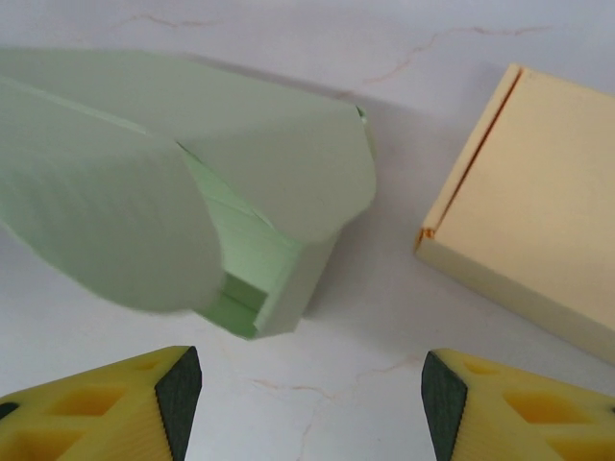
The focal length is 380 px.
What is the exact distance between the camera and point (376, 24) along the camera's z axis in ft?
0.849

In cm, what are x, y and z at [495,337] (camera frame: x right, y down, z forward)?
(9.4, 5.3, 18.7)

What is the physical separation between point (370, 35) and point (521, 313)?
199 millimetres

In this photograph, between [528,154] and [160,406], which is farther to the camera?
[528,154]

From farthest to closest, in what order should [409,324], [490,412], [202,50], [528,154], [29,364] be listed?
[202,50]
[29,364]
[409,324]
[528,154]
[490,412]

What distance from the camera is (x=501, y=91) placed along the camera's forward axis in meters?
0.183

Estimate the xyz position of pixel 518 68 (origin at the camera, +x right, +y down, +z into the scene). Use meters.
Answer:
(0.105, -0.080, 0.185)

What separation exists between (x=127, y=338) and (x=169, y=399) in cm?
16.2

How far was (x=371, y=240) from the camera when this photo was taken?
0.696 ft

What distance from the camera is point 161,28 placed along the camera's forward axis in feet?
0.954

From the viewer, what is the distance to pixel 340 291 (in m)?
0.206

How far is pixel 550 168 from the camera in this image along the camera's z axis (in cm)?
16.7

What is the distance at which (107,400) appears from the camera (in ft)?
0.235

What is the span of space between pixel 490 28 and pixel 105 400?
0.285m

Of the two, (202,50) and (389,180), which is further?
(202,50)

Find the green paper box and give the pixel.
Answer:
[240, 163]

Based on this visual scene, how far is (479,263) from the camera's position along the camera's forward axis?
161 mm

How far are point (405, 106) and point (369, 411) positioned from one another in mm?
177
